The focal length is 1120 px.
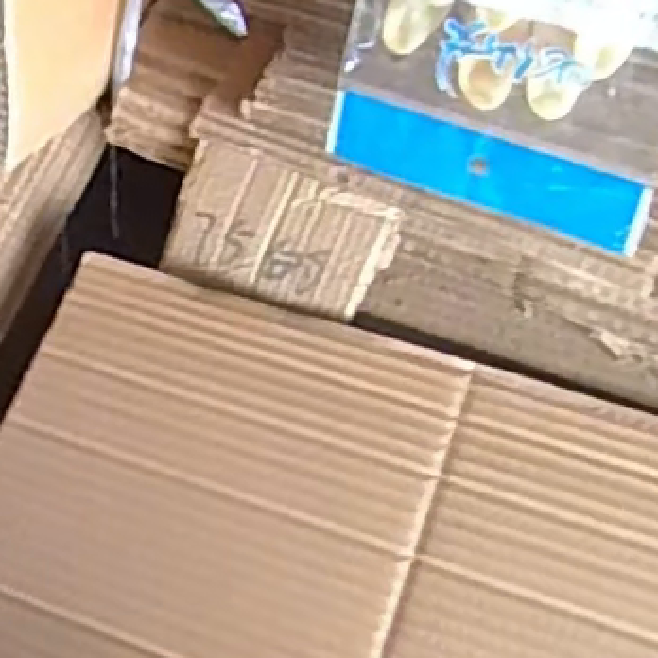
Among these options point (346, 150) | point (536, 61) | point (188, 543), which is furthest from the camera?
point (188, 543)

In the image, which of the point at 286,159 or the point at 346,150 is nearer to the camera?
the point at 346,150

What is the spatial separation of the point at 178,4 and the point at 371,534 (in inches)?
12.41

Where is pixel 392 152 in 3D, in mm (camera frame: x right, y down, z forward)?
(27, -75, 472)

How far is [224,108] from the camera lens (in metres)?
0.572

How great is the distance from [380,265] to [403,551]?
0.473 ft

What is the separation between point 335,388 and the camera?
54.9 cm

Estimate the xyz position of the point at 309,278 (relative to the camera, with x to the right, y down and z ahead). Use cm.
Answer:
(-1.0, -2.6, 57.2)

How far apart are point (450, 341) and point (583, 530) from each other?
4.34 inches

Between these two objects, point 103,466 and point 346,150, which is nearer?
point 346,150

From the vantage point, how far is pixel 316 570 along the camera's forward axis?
0.519 metres

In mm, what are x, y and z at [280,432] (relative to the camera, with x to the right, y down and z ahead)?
(-23, 50, 548)

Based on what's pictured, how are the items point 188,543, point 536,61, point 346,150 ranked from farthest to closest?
point 188,543
point 346,150
point 536,61

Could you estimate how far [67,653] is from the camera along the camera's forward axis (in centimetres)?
52.6

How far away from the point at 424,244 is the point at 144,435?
169 millimetres

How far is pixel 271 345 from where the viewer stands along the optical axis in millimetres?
564

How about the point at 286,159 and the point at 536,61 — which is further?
the point at 286,159

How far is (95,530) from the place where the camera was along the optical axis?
0.547 meters

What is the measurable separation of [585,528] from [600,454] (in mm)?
34

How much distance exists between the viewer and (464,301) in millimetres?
565

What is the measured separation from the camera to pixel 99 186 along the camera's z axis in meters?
0.658

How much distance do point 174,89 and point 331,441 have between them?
0.709 feet

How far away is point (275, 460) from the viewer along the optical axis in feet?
1.785
